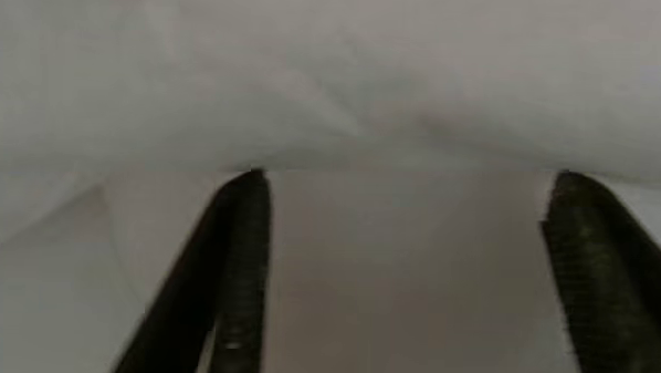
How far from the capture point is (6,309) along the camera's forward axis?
212mm

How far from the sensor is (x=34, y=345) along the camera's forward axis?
0.685 feet

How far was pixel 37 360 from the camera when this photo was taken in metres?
0.207

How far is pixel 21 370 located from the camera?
20.5cm

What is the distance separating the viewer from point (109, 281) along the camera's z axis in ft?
0.726
